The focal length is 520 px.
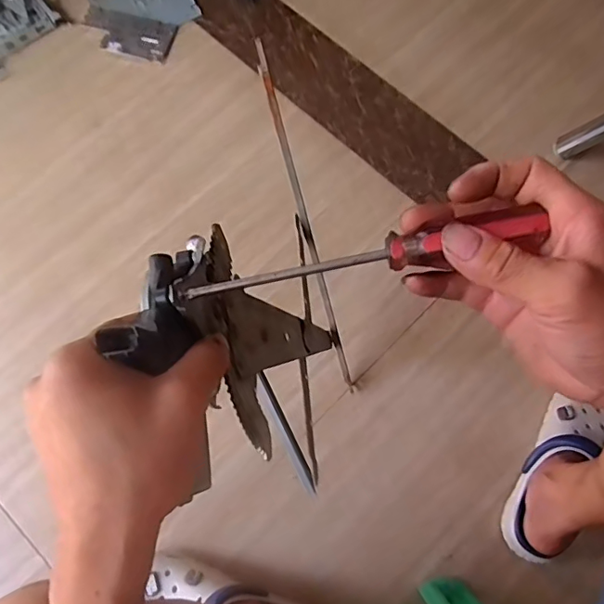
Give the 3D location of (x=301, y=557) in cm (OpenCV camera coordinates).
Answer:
(-0.1, 38.8, 75.4)

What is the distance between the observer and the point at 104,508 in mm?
227

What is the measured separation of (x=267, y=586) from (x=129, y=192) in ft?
2.292

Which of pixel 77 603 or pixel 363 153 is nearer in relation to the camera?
pixel 77 603

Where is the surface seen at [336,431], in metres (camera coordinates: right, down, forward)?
(0.056, 0.213, 0.828)

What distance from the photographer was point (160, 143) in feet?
3.205

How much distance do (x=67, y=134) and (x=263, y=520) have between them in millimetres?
785

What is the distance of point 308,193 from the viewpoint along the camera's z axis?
928 millimetres

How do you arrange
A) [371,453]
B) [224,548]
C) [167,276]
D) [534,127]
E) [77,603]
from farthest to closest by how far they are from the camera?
[534,127] > [371,453] > [224,548] > [167,276] > [77,603]

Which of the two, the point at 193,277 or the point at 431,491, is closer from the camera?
the point at 193,277

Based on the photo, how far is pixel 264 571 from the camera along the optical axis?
0.738 meters

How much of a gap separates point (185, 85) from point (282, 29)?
0.728 feet

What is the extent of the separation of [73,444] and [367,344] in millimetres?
641

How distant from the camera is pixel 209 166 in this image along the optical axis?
3.071 feet

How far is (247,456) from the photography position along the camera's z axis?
0.793 meters

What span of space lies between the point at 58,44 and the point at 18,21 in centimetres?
8.2

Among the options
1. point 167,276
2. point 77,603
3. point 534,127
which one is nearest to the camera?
point 77,603

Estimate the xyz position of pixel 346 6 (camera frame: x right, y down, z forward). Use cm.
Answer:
(8.7, -56.2, 105.8)

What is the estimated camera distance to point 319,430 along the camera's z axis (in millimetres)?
825

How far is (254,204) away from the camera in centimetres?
89.8

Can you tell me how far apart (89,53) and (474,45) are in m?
0.718

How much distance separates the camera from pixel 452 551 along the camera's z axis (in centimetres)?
75.0
